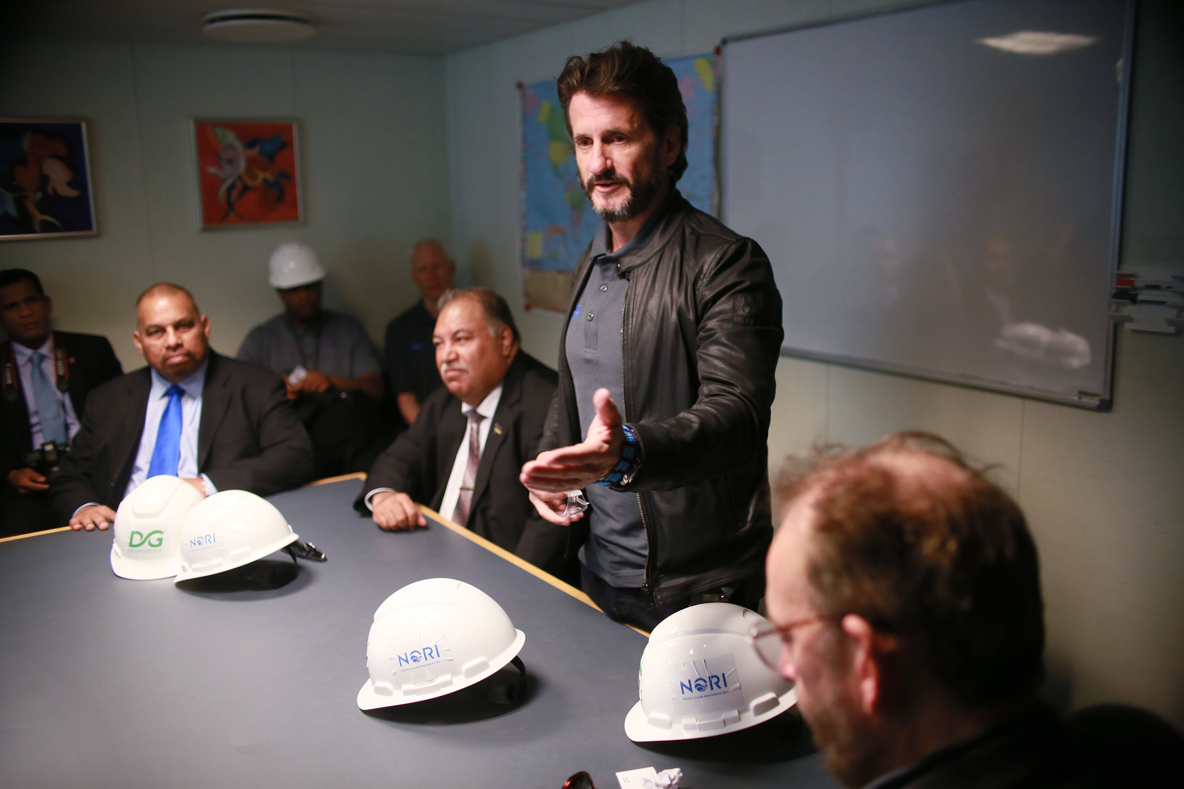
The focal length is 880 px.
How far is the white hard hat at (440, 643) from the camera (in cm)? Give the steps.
Opposite edges: (361, 689), (525, 639)
Actual span ≈ 28.7 cm
Span in pixels = √((525 - 361)² + (689 - 639)²) = 171 px
Distance = focal length × actual span / span in pixels = 880 × 28.7 / 171 = 147.7 cm
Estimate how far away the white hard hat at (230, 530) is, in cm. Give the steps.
Opposite edges: (176, 580), (297, 534)
Actual span ≈ 29.7 cm
Span in pixels = √((297 - 176)² + (580 - 534)²) = 129 px
Distance = focal length × actual span / span in pixels = 880 × 29.7 / 129 = 202.6 cm
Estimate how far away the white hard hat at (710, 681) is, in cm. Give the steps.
Opposite edges: (638, 684), (793, 684)
Actual span ≈ 23.0 cm
Span in pixels = 793 - 638 = 155 px
Distance = focal length × actual span / span in pixels = 880 × 23.0 / 155 = 130.6 cm
